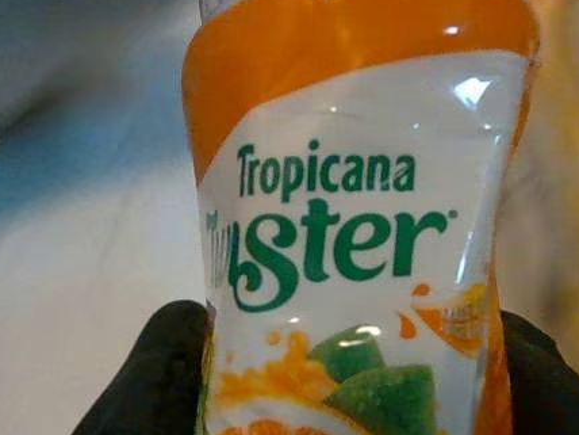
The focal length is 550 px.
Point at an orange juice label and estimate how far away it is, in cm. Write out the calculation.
Pixel: (355, 117)
Endpoints: (209, 291), (493, 293)
Span in pixels = sqrt((493 - 209)**2 + (293 - 291)**2) = 284 px
True span ~ 3.4 cm
Depth = focal length * true span / span in pixels = 550 * 3.4 / 284 = 6.6 cm
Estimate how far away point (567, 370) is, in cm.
7.1
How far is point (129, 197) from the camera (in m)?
0.214
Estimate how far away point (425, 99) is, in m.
0.061
